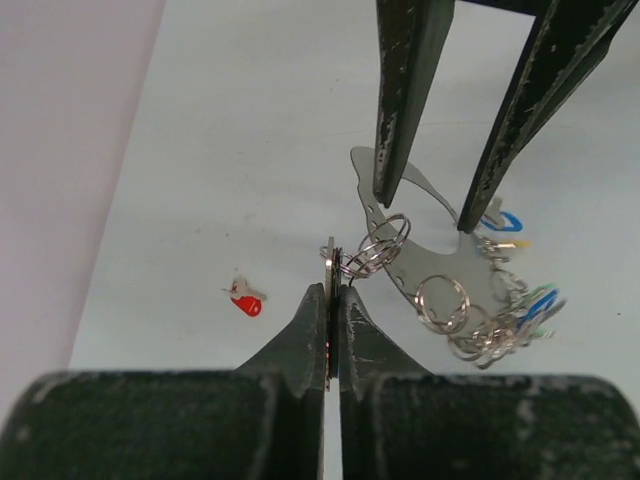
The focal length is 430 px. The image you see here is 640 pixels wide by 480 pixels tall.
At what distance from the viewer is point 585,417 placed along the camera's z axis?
0.031 meters

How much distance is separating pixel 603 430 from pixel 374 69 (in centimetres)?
48.7

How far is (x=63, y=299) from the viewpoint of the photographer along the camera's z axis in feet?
2.086

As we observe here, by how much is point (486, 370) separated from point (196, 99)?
50.7 cm

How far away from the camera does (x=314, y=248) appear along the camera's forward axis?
0.469m

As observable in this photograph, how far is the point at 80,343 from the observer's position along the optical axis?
642mm

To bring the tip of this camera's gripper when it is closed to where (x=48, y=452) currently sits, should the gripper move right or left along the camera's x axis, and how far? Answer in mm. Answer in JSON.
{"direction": "left", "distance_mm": 25}

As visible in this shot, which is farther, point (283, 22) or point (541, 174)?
point (283, 22)

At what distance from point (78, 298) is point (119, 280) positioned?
0.084 metres

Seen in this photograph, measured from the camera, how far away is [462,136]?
408 millimetres

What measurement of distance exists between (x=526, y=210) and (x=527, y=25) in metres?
0.181

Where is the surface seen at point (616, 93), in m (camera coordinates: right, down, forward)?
(0.250, -0.124, 0.348)

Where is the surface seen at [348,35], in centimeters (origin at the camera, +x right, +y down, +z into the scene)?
(3.3, -23.8, 49.8)

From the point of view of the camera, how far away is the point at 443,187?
40.8cm

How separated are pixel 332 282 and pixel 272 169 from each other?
0.404 m

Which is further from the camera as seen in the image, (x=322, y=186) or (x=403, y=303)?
(x=322, y=186)

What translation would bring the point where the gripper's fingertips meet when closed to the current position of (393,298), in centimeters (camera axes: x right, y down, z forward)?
(6.6, 3.7, 26.5)

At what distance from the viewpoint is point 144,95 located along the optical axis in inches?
26.48

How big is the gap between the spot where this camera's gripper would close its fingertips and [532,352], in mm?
270

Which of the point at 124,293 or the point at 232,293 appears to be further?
the point at 124,293

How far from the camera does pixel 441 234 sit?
1.318 feet

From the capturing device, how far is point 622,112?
0.343 m

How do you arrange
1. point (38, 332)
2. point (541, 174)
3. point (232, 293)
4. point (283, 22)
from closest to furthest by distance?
point (541, 174) → point (232, 293) → point (283, 22) → point (38, 332)

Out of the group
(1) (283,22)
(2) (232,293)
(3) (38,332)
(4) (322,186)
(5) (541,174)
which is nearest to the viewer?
(5) (541,174)

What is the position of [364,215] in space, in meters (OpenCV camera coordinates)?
(0.046, -0.025, 0.445)

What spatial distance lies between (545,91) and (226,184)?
1.586ft

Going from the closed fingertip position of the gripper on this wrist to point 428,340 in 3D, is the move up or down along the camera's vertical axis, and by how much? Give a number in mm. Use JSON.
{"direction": "down", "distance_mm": 73}
